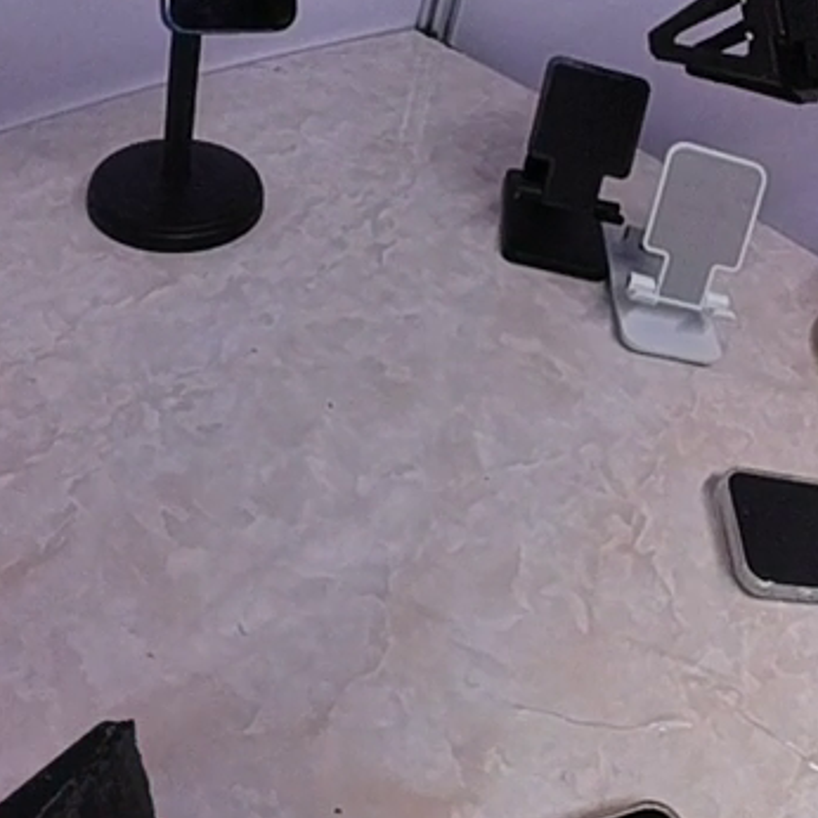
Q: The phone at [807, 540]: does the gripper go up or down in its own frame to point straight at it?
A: Down
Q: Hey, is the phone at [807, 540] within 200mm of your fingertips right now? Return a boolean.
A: False
